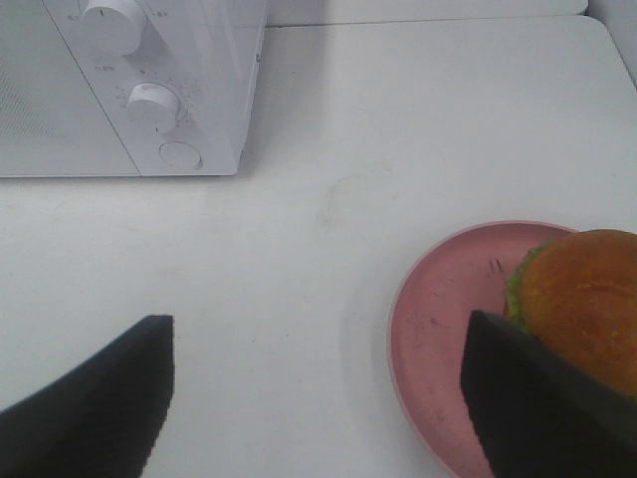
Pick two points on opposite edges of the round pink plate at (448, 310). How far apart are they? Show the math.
True size ~ 17.5 cm
Opposite edges: (425, 443), (497, 222)
Apparent size = sqrt((497 - 425)**2 + (443 - 222)**2) = 232 px
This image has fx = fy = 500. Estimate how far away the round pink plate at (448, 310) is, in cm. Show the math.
Depth = focal length * true size / apparent size = 500 * 17.5 / 232 = 37.7 cm
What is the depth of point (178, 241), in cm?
44.4
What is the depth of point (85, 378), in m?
0.086
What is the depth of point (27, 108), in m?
0.401
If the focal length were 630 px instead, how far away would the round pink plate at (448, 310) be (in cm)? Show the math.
Depth = focal length * true size / apparent size = 630 * 17.5 / 232 = 47.5 cm
